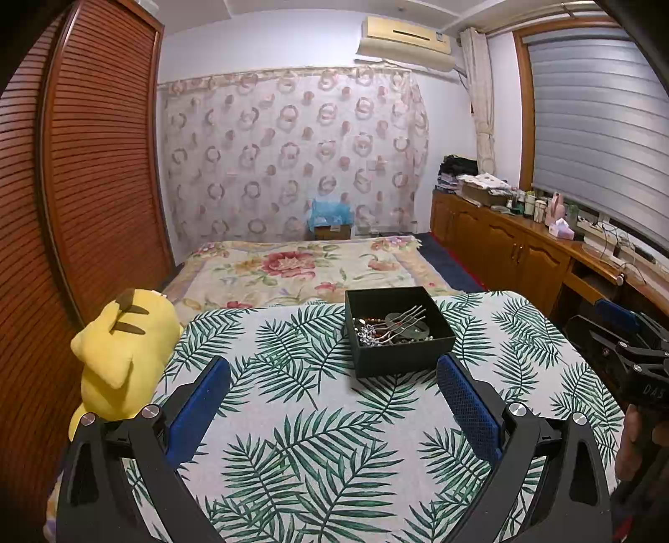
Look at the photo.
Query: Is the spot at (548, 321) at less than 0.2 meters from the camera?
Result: No
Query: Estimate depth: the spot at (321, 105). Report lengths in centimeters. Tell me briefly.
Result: In this image, the depth of the spot at (321, 105) is roughly 171.8 centimeters.
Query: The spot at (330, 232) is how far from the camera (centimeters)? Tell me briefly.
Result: The spot at (330, 232) sits 199.3 centimeters from the camera.
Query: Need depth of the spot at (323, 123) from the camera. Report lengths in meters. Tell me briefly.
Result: The distance from the camera to the spot at (323, 123) is 1.800 meters.
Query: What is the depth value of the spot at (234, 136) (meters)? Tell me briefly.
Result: The distance from the camera to the spot at (234, 136) is 1.715 meters.
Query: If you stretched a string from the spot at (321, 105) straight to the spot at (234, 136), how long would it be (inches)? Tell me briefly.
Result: The straight-line distance between the spot at (321, 105) and the spot at (234, 136) is 29.3 inches.
